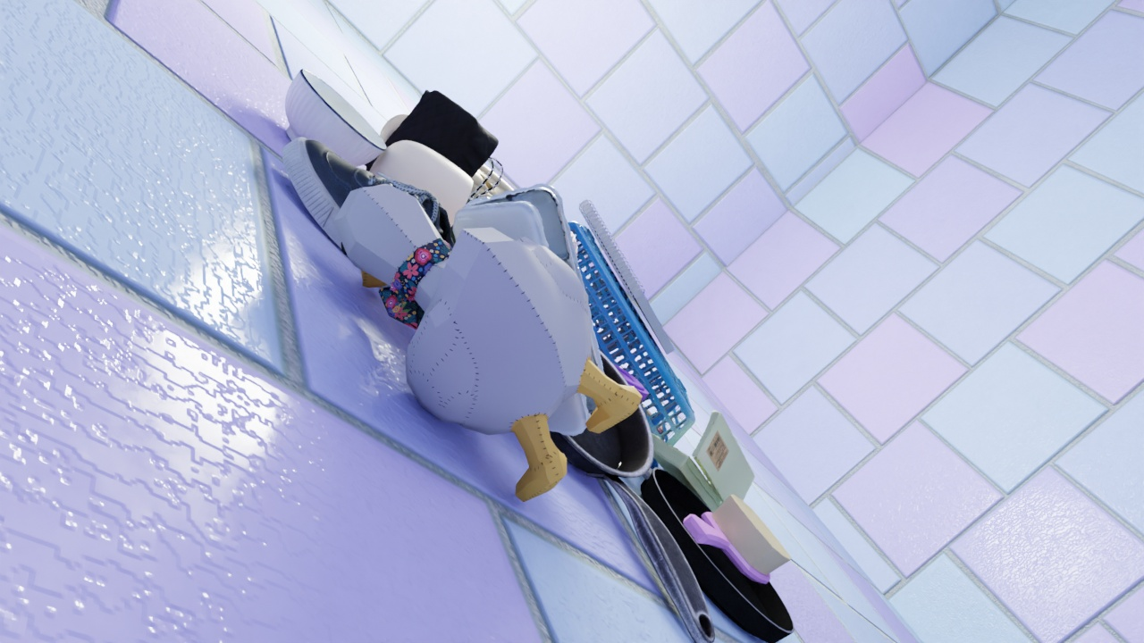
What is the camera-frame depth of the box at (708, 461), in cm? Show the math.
Opposite edges: (654, 435), (744, 498)
Physical size parallel to the image plane ~ 13.9 cm
Size in pixels = sqrt((744 - 654)**2 + (498 - 435)**2) = 110 px
Focal length ~ 820 px
Depth = focal length * physical size / size in pixels = 820 * 13.9 / 110 = 103.6 cm
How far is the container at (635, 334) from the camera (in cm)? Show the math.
Opposite edges: (569, 225), (693, 424)
Physical size parallel to the image plane ~ 33.2 cm
Size in pixels = sqrt((693 - 569)**2 + (424 - 225)**2) = 234 px
Depth = focal length * physical size / size in pixels = 820 * 33.2 / 234 = 116.3 cm
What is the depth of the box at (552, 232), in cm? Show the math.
Opposite edges: (465, 206), (584, 429)
Physical size parallel to the image plane ~ 21.8 cm
Size in pixels = sqrt((584 - 465)**2 + (429 - 206)**2) = 253 px
Depth = focal length * physical size / size in pixels = 820 * 21.8 / 253 = 70.7 cm
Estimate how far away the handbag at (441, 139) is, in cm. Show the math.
Opposite edges: (384, 125), (511, 189)
Physical size parallel to the image plane ~ 18.5 cm
Size in pixels = sqrt((511 - 384)**2 + (189 - 125)**2) = 142 px
Depth = focal length * physical size / size in pixels = 820 * 18.5 / 142 = 106.8 cm
